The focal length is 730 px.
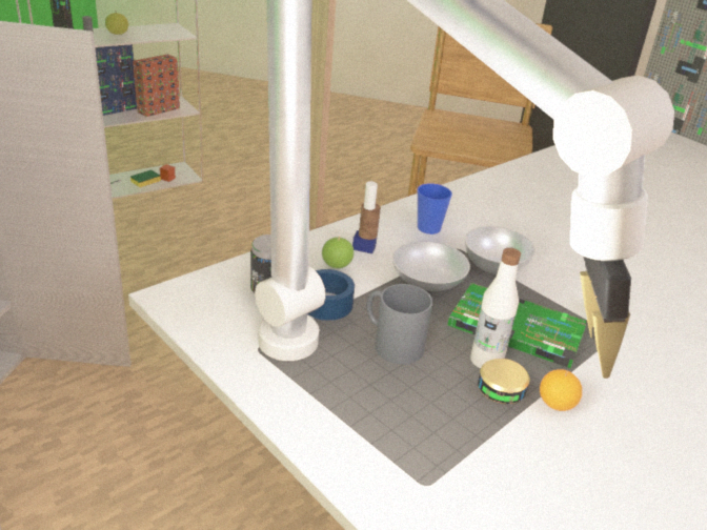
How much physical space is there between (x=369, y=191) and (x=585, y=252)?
0.816m

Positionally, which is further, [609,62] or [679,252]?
[609,62]

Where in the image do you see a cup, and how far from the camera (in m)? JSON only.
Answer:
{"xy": [432, 207], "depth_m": 1.623}

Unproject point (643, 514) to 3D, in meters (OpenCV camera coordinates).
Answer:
(0.423, 0.365, 1.042)

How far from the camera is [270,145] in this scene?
109.4 cm

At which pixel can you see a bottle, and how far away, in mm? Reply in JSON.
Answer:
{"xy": [498, 311], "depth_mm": 1215}

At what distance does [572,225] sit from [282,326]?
2.077 feet

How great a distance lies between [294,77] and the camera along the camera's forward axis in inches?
40.37

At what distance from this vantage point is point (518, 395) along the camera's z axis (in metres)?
1.205

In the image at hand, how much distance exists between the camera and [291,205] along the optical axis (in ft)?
3.700

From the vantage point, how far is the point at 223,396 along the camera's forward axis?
1201 mm

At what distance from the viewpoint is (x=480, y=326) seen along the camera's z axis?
125.6 centimetres

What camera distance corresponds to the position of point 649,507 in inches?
41.48

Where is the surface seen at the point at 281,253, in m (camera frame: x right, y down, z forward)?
(-0.116, -0.018, 1.174)

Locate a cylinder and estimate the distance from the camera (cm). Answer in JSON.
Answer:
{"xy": [369, 222], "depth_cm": 154.2}

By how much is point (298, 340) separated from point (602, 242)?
2.175ft

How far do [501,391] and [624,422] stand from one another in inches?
8.52

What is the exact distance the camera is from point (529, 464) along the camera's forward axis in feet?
3.634

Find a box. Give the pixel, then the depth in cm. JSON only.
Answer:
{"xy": [529, 327], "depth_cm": 136.4}

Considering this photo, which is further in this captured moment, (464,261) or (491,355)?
(464,261)

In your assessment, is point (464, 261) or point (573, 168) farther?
point (464, 261)
